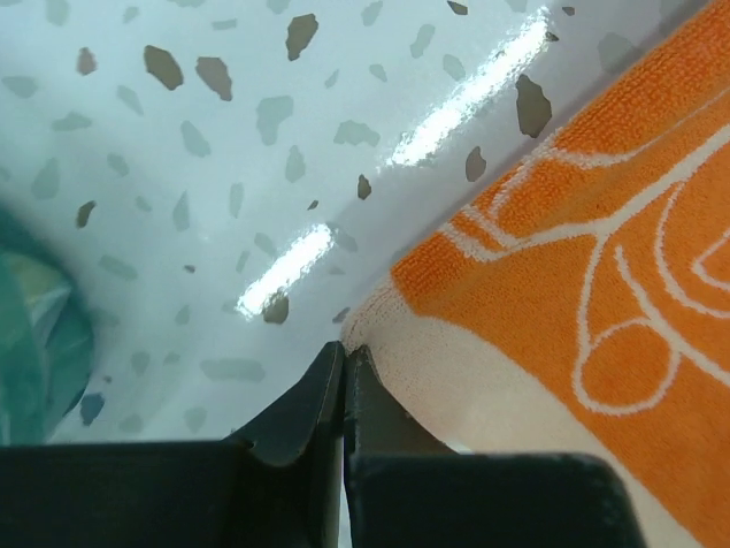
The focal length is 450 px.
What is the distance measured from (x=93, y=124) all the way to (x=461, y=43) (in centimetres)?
16.3

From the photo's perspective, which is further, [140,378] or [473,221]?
[140,378]

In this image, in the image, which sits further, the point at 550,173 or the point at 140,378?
the point at 140,378

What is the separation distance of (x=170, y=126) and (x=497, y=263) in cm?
15.1

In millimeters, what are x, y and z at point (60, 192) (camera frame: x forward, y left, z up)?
(205, 139, 37)

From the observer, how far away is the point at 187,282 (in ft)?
0.684

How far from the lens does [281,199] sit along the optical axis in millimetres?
198

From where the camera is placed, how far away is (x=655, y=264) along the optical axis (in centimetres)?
18.2

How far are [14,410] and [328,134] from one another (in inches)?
5.84

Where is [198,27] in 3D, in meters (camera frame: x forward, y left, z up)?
(0.188, 0.070, 0.103)

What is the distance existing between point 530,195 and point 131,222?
0.174 metres

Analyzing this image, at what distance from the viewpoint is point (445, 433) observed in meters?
0.192

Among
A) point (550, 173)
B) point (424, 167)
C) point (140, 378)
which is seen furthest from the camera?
point (140, 378)

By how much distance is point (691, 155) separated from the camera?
172mm

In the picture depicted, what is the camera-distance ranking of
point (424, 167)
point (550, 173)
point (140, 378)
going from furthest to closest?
1. point (140, 378)
2. point (424, 167)
3. point (550, 173)

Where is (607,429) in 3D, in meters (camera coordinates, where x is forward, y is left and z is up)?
(0.197, -0.109, -0.070)

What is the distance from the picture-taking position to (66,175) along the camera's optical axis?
0.203 m

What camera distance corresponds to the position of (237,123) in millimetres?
194

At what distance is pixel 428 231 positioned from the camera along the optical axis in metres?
0.196

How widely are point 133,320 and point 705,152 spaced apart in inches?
10.10

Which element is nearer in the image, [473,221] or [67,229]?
[473,221]

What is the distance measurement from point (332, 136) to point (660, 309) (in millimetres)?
157

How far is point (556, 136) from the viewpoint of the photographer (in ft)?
0.566
